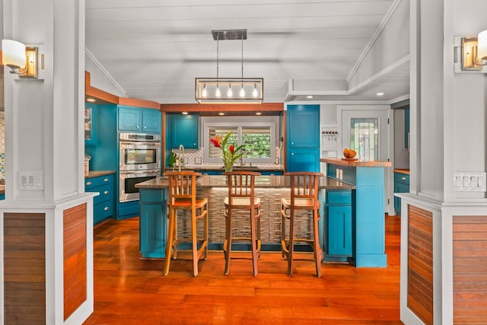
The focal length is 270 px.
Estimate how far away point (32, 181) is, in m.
1.703
